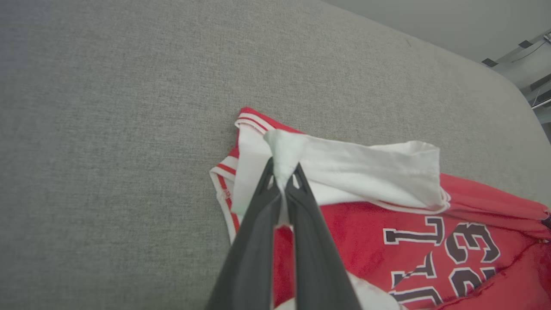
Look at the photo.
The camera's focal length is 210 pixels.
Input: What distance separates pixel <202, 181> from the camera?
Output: 14.6 cm
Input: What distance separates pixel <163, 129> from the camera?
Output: 15.0 cm
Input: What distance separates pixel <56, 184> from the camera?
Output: 11.9 cm
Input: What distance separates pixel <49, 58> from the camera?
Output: 14.2 cm
